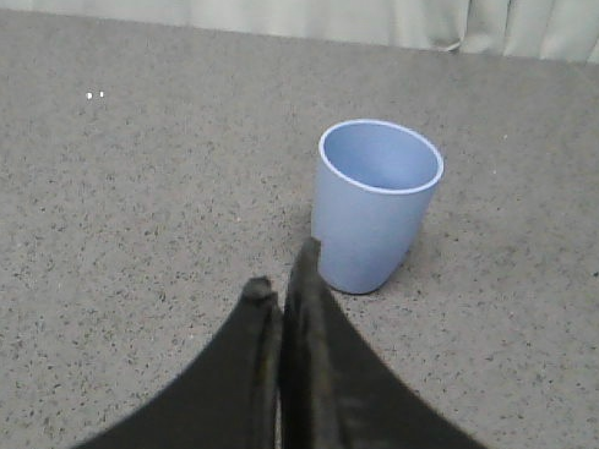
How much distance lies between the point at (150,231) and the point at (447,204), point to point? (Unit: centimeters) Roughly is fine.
~25 cm
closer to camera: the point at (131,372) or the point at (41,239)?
the point at (131,372)
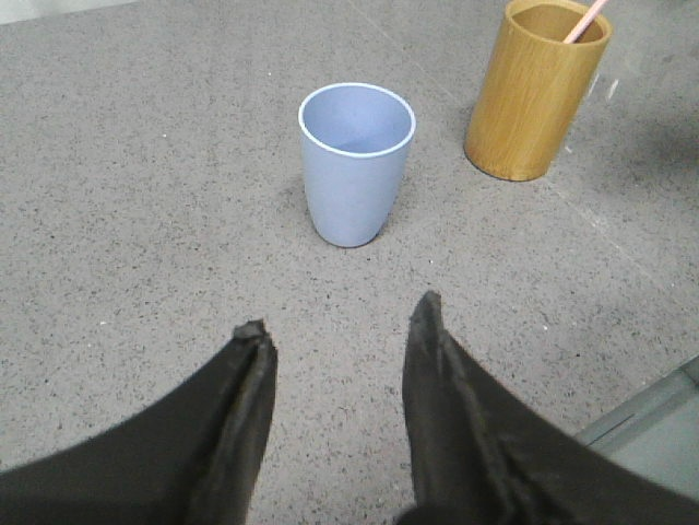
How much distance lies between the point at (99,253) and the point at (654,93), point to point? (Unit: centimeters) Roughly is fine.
~59 cm
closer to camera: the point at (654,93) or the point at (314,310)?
the point at (314,310)
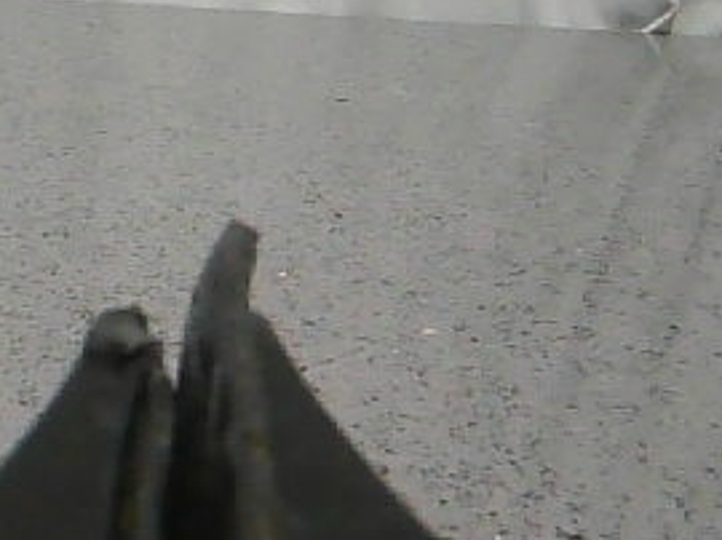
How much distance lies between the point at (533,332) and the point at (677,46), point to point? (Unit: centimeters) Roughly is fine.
~44 cm
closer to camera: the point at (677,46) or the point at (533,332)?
the point at (533,332)
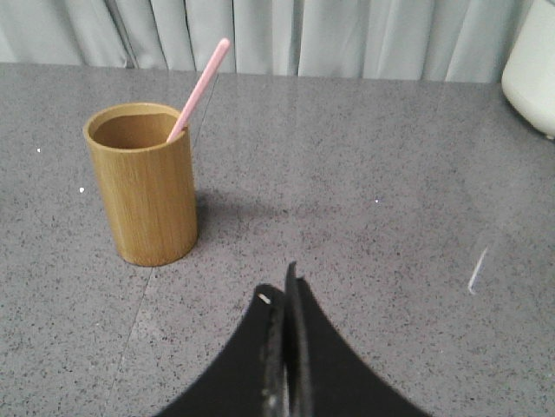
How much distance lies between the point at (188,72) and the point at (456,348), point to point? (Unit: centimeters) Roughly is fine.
~60 cm
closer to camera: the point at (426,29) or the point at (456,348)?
the point at (456,348)
